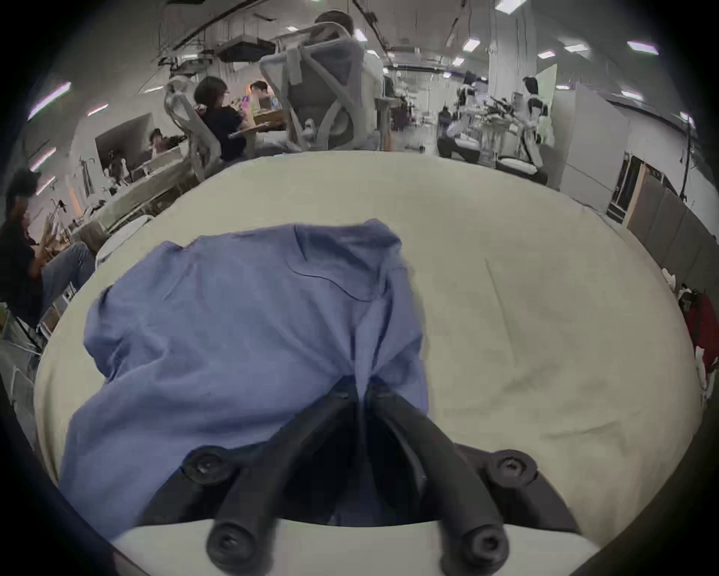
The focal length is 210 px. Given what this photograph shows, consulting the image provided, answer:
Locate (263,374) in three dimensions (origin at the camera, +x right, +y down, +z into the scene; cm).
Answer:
(-6.3, 5.6, 12.2)

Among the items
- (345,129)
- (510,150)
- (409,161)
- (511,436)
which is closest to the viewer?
(511,436)

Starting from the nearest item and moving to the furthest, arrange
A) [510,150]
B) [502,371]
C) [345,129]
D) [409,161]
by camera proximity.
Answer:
[502,371] → [409,161] → [345,129] → [510,150]

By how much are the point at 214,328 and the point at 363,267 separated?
13.5cm

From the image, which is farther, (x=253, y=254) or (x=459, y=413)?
(x=253, y=254)

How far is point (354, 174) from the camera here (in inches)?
17.25

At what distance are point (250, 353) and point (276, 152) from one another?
1375 mm

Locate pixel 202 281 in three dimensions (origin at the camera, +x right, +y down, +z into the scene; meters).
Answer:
(-0.159, -0.007, 0.178)

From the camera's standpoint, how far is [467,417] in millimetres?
106

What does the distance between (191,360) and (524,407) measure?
0.804ft

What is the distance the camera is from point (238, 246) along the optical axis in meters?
0.207

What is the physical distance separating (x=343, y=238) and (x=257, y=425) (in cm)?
16.3

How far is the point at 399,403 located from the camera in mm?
85

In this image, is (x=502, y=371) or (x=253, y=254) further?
(x=253, y=254)

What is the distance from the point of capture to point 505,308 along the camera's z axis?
0.164m

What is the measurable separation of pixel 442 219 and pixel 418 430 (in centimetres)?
27.7

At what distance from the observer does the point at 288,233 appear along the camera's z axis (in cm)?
20.9

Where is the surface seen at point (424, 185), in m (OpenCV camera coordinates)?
(0.129, -0.207, 0.384)

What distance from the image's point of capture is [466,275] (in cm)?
19.5

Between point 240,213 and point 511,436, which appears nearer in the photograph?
point 511,436

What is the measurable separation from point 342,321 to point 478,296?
0.124 metres

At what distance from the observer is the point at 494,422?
101mm

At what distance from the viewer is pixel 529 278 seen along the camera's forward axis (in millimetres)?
192
